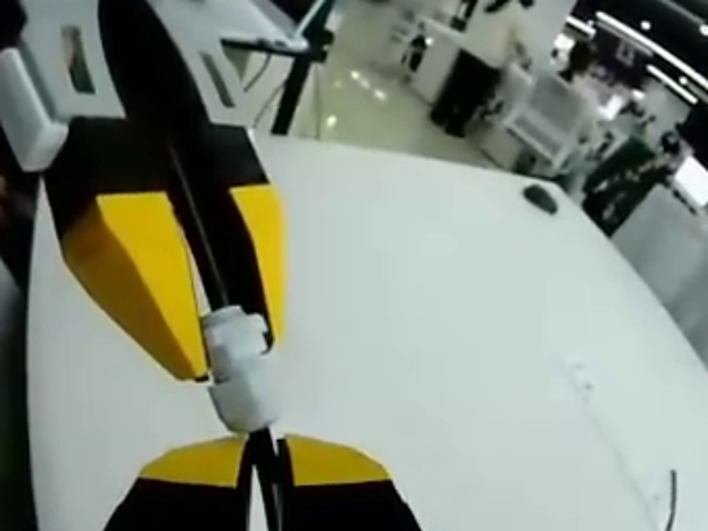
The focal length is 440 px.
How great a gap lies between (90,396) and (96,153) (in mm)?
234

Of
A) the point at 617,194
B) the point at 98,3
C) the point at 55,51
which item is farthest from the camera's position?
the point at 617,194

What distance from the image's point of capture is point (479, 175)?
0.912 m

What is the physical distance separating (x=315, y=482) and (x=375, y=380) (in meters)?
0.307

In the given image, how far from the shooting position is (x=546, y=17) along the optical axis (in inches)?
181.98

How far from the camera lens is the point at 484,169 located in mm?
954

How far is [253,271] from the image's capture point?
0.124 metres

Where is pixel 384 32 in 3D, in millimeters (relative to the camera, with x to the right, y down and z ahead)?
(471, -2680, 4652)

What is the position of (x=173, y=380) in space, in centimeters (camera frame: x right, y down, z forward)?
(-12.7, 8.6, 29.5)

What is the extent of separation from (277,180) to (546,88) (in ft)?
8.983

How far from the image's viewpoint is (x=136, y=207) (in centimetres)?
9.2

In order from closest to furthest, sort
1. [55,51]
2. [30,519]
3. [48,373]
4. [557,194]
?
[55,51]
[30,519]
[48,373]
[557,194]

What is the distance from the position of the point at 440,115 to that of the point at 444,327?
3541 mm

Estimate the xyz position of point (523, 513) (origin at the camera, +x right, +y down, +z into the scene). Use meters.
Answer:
(0.169, 0.225, 0.339)

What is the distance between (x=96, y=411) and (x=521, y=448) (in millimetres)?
382

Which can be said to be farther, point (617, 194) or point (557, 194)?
point (617, 194)

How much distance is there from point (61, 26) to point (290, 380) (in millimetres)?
304

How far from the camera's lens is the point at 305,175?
59.0cm

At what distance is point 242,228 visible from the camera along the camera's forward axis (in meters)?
0.124

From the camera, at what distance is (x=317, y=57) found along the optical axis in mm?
698

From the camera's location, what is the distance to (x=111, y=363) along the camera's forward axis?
27.7 cm

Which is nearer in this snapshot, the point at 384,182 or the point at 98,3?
the point at 98,3

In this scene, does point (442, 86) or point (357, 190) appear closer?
point (357, 190)
